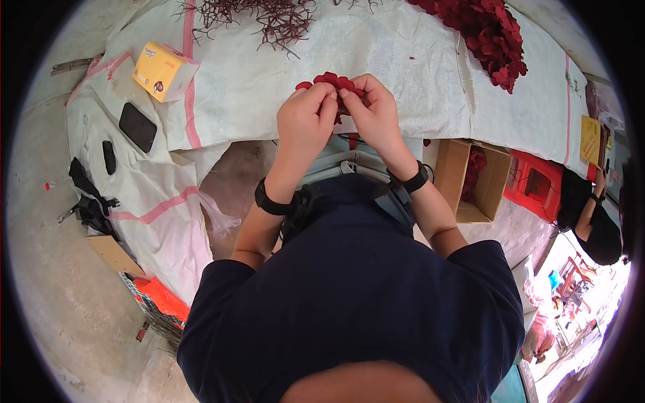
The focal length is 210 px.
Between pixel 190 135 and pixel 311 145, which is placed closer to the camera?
pixel 311 145

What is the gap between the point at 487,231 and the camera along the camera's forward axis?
1.14 metres

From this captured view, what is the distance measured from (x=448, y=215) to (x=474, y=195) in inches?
36.08

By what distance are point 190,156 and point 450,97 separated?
0.76 meters

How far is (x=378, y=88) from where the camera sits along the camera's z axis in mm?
201

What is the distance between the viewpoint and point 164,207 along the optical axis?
1.803 feet

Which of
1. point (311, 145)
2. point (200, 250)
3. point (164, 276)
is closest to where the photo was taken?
point (311, 145)

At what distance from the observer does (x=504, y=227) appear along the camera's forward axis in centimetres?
111.5

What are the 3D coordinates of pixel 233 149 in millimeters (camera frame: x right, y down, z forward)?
(-480, -320, 1015)

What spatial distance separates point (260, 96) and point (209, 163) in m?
0.42

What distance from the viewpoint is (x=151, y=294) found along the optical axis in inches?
22.61

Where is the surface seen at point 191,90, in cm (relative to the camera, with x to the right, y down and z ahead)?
(-27.1, -24.7, 31.2)

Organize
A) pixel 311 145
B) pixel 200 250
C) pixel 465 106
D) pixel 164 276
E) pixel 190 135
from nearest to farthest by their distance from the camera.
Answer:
pixel 311 145 → pixel 465 106 → pixel 190 135 → pixel 164 276 → pixel 200 250

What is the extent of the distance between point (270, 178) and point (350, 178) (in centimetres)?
15.9

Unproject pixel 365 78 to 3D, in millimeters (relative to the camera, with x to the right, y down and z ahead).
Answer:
(51, -153, 203)

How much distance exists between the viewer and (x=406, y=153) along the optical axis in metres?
0.25

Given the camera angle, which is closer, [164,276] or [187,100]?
[187,100]

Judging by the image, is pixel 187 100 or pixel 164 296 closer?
pixel 187 100

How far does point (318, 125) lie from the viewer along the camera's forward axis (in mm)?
211

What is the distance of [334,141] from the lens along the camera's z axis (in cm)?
41.1

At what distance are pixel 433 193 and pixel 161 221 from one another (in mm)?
763

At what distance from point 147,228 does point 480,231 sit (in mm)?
1808

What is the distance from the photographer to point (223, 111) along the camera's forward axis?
0.33 metres
